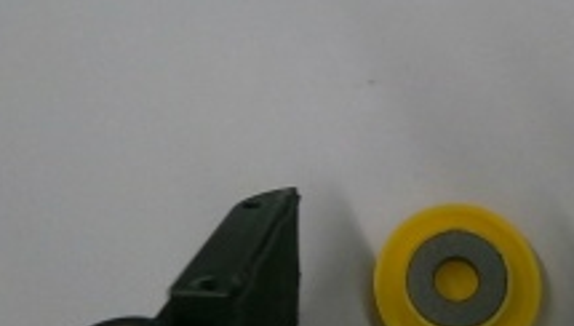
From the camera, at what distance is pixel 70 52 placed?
150 mm

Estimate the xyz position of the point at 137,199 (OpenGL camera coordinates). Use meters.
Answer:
(-0.030, -0.008, -0.129)

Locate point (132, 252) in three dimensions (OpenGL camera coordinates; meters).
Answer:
(-0.030, -0.018, -0.124)

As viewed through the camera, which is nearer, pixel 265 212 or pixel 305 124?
pixel 265 212

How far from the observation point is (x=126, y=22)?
0.15 metres

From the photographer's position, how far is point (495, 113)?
0.390 feet

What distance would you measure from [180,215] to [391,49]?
5.9cm

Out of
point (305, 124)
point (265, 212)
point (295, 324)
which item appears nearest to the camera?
point (265, 212)

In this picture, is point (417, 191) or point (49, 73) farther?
point (49, 73)

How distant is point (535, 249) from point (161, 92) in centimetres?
8.9

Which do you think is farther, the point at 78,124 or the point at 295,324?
the point at 78,124

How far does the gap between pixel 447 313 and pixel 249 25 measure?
0.08 m

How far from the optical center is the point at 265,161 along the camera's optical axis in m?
0.13

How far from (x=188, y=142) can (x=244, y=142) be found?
12 millimetres

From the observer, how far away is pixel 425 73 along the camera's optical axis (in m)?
0.13

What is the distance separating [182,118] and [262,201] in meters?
0.05

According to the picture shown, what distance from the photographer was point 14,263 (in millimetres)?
129

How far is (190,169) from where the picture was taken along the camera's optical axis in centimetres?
12.9

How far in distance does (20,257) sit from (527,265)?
0.333ft

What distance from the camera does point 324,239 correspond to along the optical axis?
11.6 cm

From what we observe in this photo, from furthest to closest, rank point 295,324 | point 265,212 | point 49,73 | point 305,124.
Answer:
point 49,73, point 305,124, point 295,324, point 265,212

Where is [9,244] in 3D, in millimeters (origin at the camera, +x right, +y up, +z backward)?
(-56, -17, -131)

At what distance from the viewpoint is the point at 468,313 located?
0.10 m
